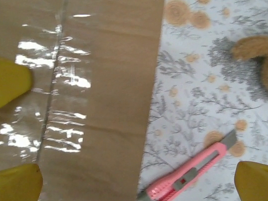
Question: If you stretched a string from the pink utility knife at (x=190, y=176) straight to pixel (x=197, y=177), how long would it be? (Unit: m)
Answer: I'd say 0.013 m.

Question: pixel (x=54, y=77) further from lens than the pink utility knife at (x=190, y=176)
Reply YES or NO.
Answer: NO

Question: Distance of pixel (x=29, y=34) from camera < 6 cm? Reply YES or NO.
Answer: NO

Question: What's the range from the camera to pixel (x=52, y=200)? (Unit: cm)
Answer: It's about 11.9 cm away.

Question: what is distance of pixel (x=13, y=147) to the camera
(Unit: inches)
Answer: 4.7 in, roughly.

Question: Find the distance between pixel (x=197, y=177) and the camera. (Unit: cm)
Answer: The camera is 29.7 cm from pixel (x=197, y=177).

